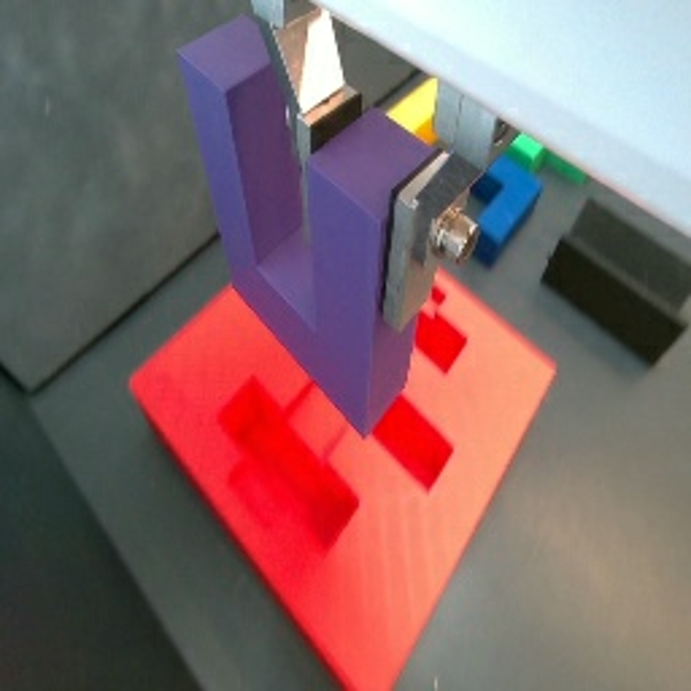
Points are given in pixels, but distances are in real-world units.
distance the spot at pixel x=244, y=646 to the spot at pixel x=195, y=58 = 0.26 meters.
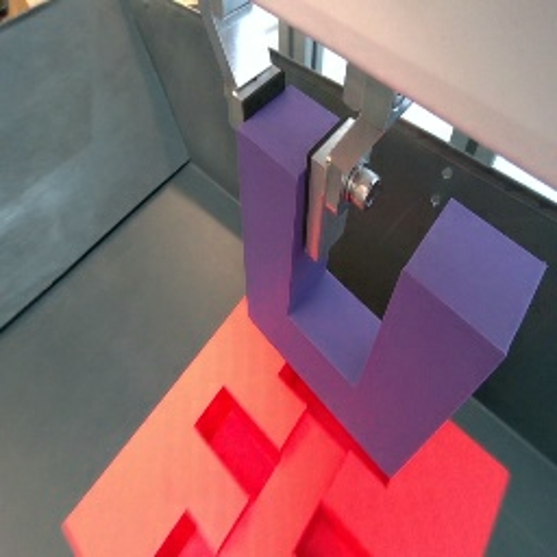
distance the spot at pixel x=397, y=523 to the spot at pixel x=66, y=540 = 0.27 meters.
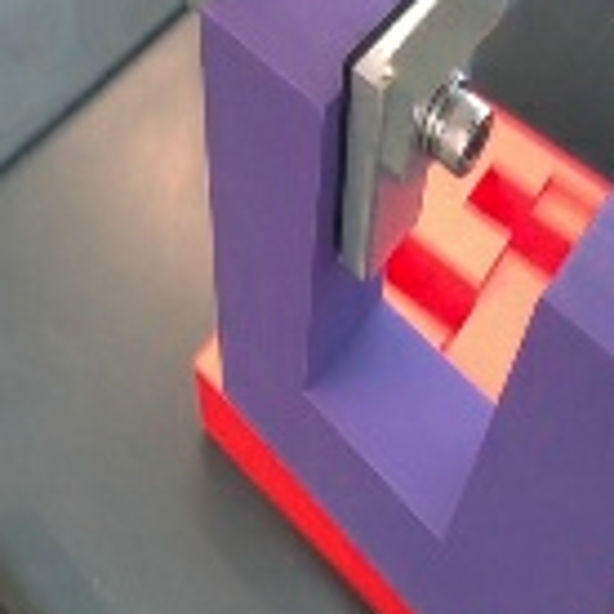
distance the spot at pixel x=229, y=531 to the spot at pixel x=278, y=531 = 0.03 meters.
